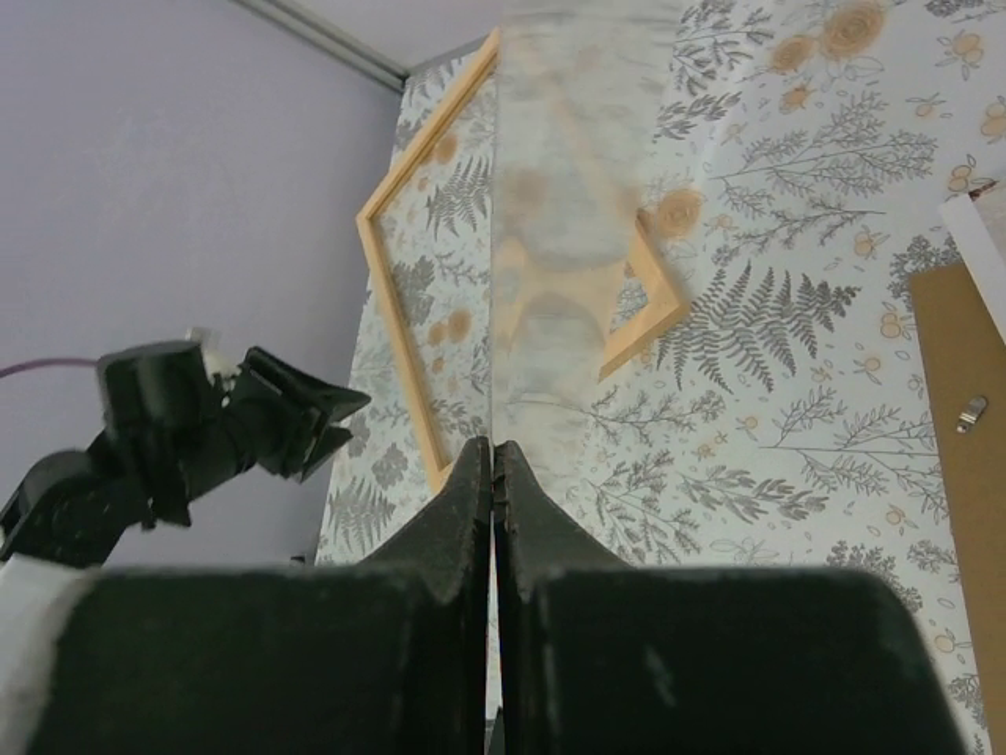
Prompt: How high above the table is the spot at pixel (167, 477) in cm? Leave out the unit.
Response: 29.9

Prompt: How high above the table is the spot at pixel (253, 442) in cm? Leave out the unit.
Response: 23.1

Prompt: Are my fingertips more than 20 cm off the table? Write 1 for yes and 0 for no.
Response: 1

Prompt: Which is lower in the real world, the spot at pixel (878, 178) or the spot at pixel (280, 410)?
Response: spot at pixel (878, 178)

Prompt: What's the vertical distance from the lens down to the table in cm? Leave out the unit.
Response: 44.4

